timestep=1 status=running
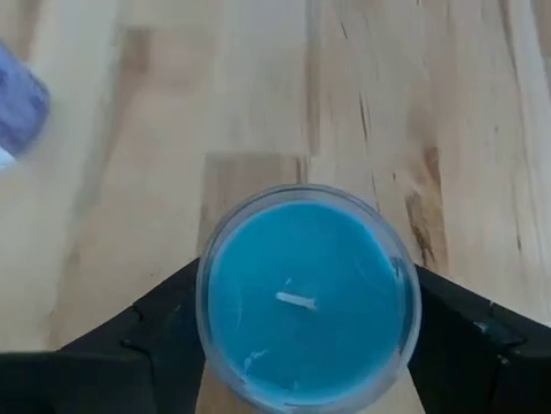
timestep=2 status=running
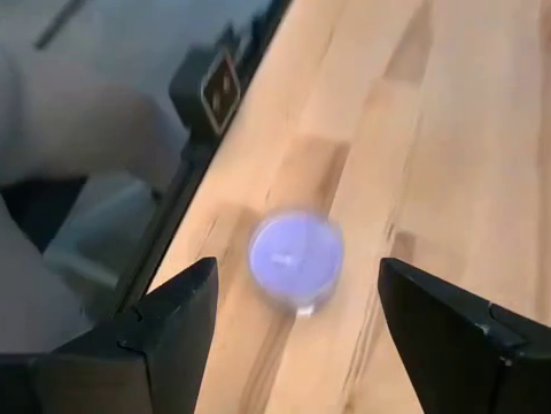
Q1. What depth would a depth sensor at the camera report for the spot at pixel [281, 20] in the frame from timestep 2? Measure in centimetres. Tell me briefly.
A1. I'd say 34.8 centimetres.

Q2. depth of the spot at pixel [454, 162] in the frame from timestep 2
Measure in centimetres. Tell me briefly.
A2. It's roughly 25.7 centimetres from the lens.

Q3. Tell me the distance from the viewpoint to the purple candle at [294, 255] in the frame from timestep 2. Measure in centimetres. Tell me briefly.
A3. The depth is 20.2 centimetres.

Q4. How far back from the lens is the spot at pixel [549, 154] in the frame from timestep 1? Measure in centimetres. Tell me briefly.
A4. I'd estimate 13.8 centimetres.

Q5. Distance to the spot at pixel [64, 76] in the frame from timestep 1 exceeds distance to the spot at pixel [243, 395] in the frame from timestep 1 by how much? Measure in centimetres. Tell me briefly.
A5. I'd say 8.7 centimetres.

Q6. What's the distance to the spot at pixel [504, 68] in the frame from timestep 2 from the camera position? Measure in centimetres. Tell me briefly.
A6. That's 29.0 centimetres.

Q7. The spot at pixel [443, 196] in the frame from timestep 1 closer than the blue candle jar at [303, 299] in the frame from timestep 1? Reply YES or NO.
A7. NO

